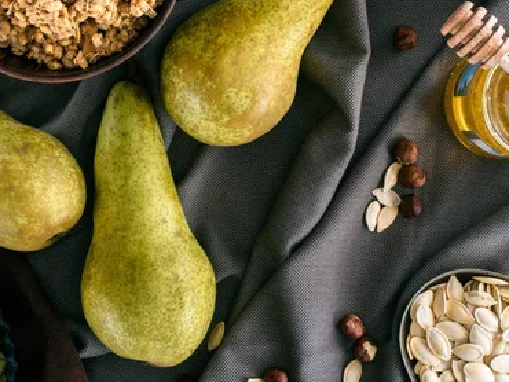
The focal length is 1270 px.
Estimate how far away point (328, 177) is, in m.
0.61
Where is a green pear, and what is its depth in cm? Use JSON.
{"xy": [142, 245], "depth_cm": 56.8}
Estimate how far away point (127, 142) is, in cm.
58.4
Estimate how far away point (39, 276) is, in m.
0.61
